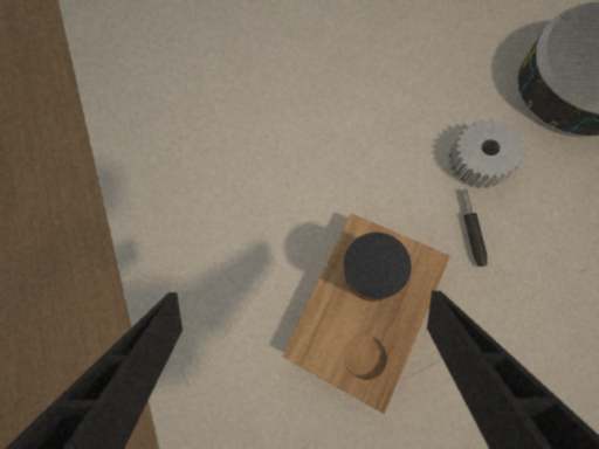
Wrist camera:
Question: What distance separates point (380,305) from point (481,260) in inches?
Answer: 2.9 inches

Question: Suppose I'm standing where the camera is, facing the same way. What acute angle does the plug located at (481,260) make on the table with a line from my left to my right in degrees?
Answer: 84°

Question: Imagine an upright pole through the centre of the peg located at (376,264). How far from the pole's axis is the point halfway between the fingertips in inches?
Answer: 1.5 inches

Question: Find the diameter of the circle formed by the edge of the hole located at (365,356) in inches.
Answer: 1.0 inches

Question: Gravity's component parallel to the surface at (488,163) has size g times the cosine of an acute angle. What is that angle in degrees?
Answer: 90°

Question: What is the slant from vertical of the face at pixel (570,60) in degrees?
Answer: 90°

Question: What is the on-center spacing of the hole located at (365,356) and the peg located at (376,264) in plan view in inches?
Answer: 2.0 inches

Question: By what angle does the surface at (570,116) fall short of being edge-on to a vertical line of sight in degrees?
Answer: 0°

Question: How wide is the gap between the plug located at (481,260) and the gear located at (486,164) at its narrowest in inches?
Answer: 0.2 inches

